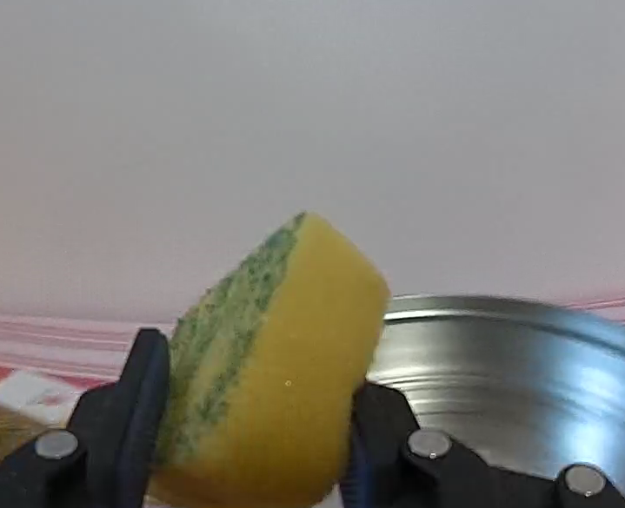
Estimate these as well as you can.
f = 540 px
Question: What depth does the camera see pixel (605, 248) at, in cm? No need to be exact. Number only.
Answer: 46

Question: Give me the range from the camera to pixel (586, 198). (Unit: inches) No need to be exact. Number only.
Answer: 18

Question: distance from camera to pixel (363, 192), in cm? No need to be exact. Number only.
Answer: 44

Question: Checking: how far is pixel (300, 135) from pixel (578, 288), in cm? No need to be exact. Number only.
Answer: 30

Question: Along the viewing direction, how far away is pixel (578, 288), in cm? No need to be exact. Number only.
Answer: 48

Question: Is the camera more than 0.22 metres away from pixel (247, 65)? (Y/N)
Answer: Y.

